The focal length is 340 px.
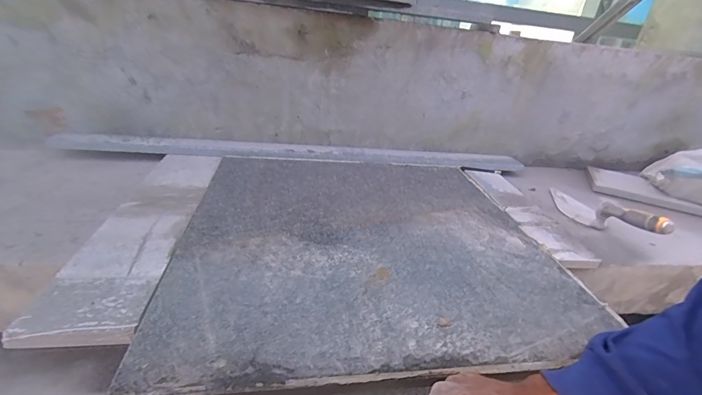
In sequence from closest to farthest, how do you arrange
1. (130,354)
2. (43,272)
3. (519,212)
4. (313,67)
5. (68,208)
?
(130,354) < (43,272) < (68,208) < (519,212) < (313,67)

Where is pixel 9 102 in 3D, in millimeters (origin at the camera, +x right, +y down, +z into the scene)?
(-792, -221, 794)

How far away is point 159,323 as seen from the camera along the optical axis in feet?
1.25

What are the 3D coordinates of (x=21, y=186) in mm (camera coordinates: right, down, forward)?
(-638, -21, 663)

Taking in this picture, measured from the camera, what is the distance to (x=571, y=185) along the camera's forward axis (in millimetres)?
1007

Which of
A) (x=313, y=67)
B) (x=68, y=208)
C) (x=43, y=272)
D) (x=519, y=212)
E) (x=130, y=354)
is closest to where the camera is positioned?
(x=130, y=354)

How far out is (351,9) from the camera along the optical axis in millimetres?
803

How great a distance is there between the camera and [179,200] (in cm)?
63.3

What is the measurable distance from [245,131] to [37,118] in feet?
1.55

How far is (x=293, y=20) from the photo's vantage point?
794 mm

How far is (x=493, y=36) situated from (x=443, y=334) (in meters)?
0.80

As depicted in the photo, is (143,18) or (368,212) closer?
(368,212)

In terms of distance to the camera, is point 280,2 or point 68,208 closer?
point 68,208

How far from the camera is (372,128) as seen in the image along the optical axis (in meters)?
0.94

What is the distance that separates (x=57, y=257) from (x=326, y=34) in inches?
26.84

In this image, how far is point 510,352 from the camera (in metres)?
0.40

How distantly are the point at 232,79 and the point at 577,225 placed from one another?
33.75 inches

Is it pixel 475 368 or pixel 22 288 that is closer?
pixel 475 368

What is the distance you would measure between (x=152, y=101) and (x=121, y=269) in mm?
510

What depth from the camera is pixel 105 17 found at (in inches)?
28.71

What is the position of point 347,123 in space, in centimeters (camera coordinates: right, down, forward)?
(-0.9, -20.0, 92.3)

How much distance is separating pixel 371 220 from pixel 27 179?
2.294 feet

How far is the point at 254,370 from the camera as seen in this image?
0.34 metres
